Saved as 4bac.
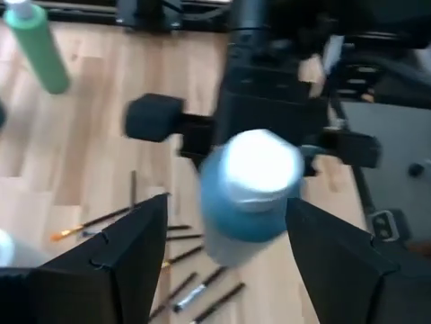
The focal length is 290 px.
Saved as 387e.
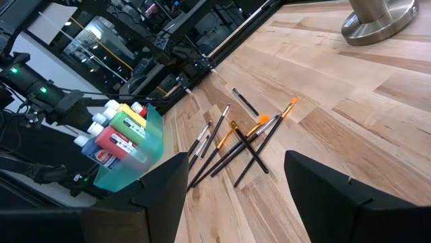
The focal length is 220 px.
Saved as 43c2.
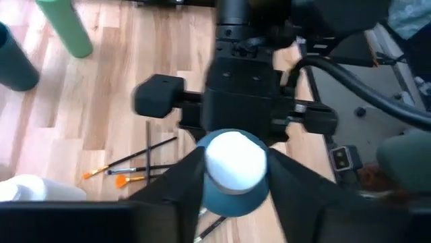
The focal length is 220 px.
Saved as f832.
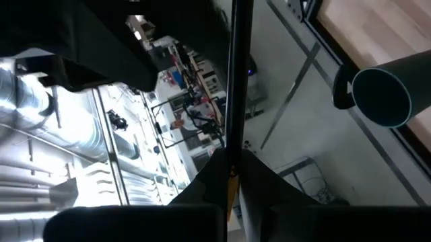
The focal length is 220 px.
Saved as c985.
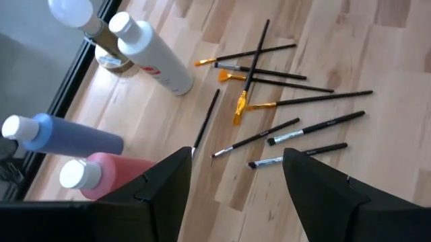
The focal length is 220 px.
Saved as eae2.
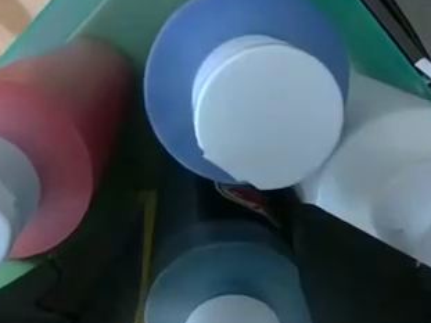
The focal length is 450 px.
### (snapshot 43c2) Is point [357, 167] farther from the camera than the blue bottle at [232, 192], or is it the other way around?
Point [357, 167]

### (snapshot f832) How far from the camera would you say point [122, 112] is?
144.6 inches

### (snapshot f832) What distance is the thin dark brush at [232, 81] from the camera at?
3.3 inches

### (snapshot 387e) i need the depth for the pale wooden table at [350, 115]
10.6 inches

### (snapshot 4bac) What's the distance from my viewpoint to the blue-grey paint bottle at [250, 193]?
4.0 inches

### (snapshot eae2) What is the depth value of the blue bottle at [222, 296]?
4.5 inches

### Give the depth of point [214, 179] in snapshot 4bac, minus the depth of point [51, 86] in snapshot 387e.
-14.4 inches

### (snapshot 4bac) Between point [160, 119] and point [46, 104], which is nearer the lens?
Point [160, 119]

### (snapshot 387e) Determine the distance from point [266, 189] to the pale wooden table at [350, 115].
5.5 inches

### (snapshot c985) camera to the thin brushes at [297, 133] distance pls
12.0 inches

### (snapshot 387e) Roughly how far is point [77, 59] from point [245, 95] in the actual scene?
150.0 inches

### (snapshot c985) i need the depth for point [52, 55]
73.4 inches

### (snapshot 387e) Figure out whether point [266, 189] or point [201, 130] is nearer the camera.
Point [266, 189]

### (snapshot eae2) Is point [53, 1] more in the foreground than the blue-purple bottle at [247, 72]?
No

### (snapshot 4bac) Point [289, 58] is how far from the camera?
7.2 inches

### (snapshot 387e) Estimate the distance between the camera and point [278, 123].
13.6 inches

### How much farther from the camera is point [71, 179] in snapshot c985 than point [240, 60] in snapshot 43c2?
1.4 inches

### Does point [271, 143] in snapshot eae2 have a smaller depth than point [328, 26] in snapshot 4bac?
Yes

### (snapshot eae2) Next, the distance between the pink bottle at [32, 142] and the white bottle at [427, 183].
3.4 inches

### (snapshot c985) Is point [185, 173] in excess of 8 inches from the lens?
No

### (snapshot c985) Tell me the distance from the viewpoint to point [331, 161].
11.3 inches

